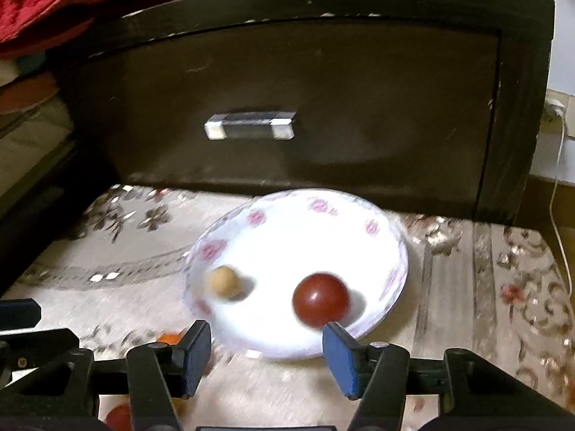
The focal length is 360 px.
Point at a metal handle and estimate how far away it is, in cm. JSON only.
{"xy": [242, 125], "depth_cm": 32.3}
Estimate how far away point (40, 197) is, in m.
0.40
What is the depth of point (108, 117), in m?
0.40
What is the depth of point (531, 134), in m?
0.23
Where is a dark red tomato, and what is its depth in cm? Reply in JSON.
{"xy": [320, 298], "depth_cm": 23.3}
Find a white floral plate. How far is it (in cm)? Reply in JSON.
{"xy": [280, 238], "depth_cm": 33.2}
